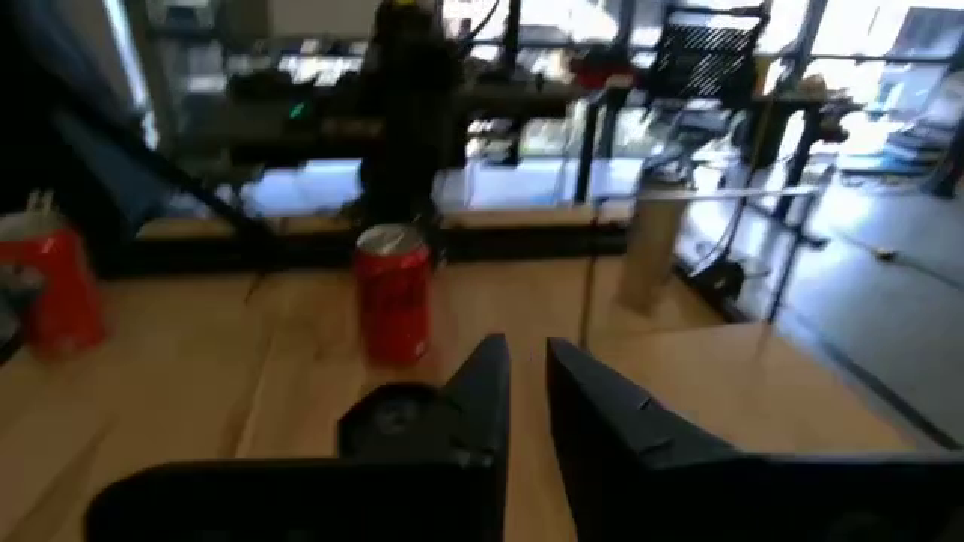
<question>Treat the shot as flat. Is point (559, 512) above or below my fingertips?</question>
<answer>In the shot, point (559, 512) is below the fingertips.</answer>
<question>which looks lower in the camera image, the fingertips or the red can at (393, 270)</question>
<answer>The fingertips are lower in the camera image.</answer>
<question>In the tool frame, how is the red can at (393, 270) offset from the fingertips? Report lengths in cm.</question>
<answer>In the gripper's own frame, the offset from the fingertips to the red can at (393, 270) is 9.4 centimeters to the left, 8.8 centimeters down and 29.2 centimeters forward.</answer>
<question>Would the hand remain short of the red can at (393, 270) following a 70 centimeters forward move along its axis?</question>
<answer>No.</answer>
